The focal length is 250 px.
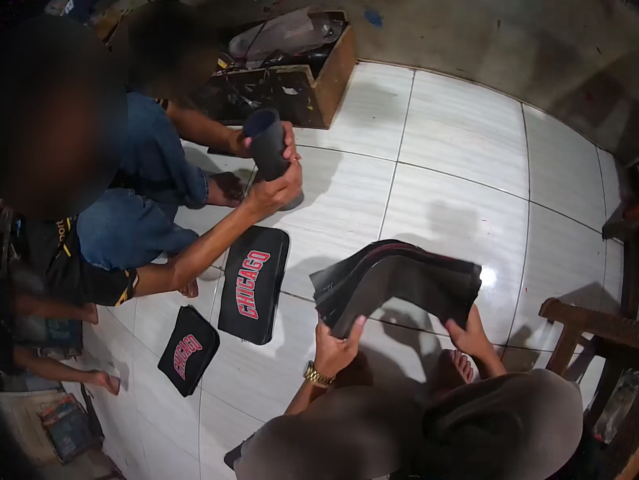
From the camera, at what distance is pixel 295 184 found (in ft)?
1.605

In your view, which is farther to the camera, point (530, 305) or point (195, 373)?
point (195, 373)

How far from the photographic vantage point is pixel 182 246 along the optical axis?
0.550m

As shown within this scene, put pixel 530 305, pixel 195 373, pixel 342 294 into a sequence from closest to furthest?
pixel 342 294 < pixel 530 305 < pixel 195 373

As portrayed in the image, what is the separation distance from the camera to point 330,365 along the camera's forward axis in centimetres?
37.0

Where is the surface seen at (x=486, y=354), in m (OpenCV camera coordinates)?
(0.278, 0.195, 0.313)

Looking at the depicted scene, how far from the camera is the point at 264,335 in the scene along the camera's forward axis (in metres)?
0.581

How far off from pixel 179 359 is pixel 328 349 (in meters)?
0.568

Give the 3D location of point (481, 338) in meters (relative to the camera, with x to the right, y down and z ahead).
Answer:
(0.274, 0.170, 0.332)

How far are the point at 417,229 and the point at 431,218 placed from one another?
46mm

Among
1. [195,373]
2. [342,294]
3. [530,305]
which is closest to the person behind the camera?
[342,294]

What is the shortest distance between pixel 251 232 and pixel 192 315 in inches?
12.34

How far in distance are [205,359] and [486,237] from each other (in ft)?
2.788

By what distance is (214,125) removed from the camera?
1.469 ft

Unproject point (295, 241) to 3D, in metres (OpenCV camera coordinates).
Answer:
(-0.061, 0.003, 0.616)

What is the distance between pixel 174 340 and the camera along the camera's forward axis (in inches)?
25.18

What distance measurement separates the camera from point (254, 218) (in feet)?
1.736

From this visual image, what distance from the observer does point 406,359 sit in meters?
0.507

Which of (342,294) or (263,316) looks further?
(263,316)

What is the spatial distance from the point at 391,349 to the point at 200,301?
1.789ft

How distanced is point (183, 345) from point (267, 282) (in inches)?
14.68

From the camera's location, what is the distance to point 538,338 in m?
0.414
